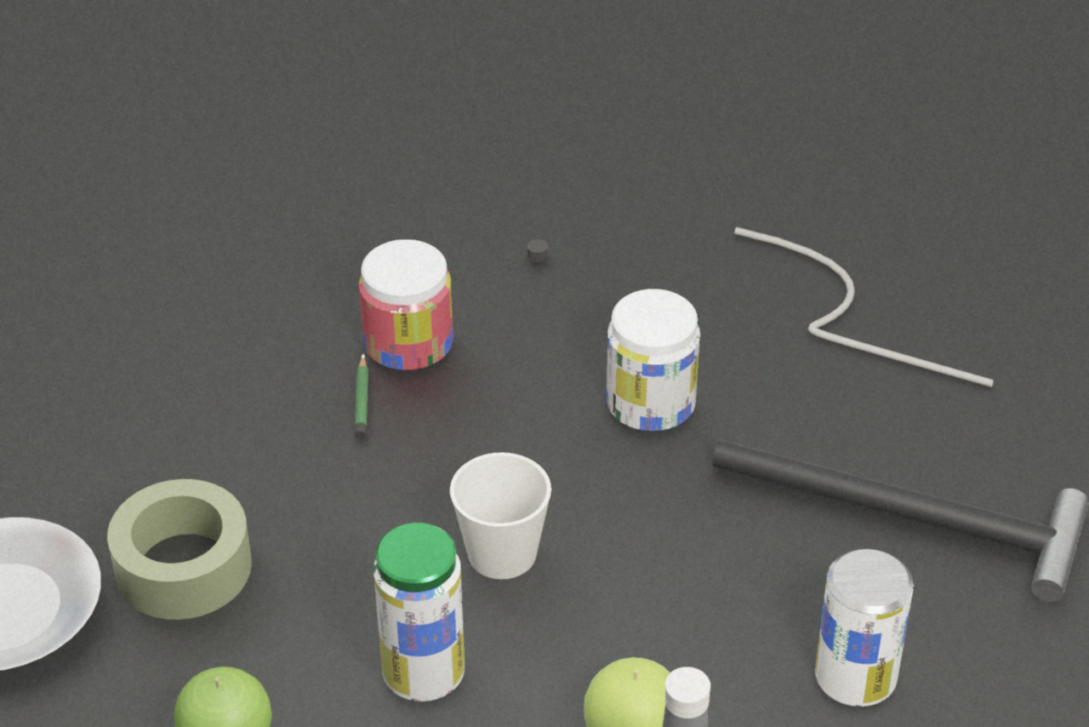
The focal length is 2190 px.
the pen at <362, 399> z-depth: 1.99 m
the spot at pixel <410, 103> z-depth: 2.33 m
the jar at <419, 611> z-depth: 1.67 m
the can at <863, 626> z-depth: 1.68 m
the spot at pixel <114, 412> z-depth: 2.00 m
